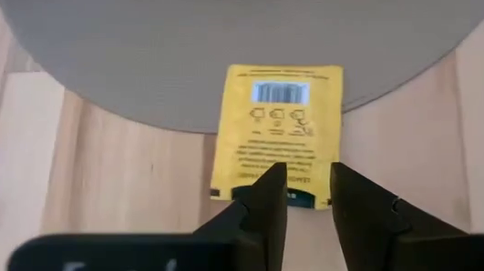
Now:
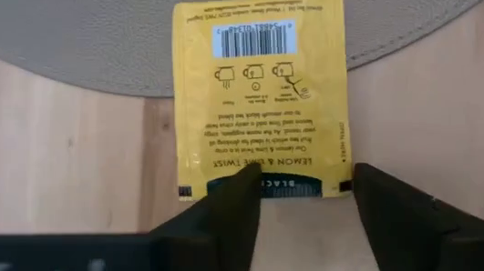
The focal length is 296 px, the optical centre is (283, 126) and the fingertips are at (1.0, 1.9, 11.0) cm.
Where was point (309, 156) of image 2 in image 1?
[308, 177]
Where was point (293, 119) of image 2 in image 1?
[300, 149]
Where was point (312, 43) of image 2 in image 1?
[318, 99]
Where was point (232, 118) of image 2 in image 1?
[257, 143]
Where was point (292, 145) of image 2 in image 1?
[297, 167]
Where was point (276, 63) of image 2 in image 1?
[293, 109]
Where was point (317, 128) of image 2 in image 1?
[316, 157]
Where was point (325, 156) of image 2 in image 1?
[319, 178]
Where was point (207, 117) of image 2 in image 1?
[240, 141]
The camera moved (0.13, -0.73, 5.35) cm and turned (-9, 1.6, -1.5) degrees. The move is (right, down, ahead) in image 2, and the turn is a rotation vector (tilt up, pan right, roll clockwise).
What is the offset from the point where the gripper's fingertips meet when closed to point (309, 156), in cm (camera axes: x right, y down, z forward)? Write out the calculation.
Match in image 1: (308, 177)
Lens distortion: small
Without the rotation = (308, 177) rotated by (9, -1.6, 1.5) degrees = (299, 130)
Disparity in y = 130 - 156 = -26 px
Pixels from centre = 130 - 126 = 4 px
Depth = (focal length · move down - pixels from centre · move ahead) / disparity = (296 · (-0.73) - 4 · 5.35) / (-26) = (-216.08 - 21.4) / (-26) = -237.48 / (-26) = 9.1 cm
Right of the camera = (x - centre x) · depth / focal length = (309 - 283) · 9.1 / 296 = 0.8 cm
Down from the camera = (y - centre y) · depth / focal length = (156 - 126) · 9.1 / 296 = 0.9 cm
From the fingertips = (right, down, depth) - fingertips = (0.8, 0.9, 9.1) - (1.0, 1.9, 11.0) = (-0.2, -1.0, -1.9) cm
Between the fingers? maybe
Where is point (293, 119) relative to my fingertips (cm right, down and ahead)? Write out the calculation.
Match in image 1: (300, 149)
Lens distortion: small, but the shift is too small to rely on once the turn is undone
Estimated depth ≈ 10.0 cm
Right of the camera = (x - centre x) · depth / focal length = (293 - 283) · 10.0 / 296 = 0.3 cm
Down from the camera = (y - centre y) · depth / focal length = (119 - 126) · 10.0 / 296 = -0.2 cm
From the fingertips = (right, down, depth) - fingertips = (0.3, -0.2, 10.0) - (1.0, 1.9, 11.0) = (-0.7, -2.1, -1.0) cm
Between the fingers? no
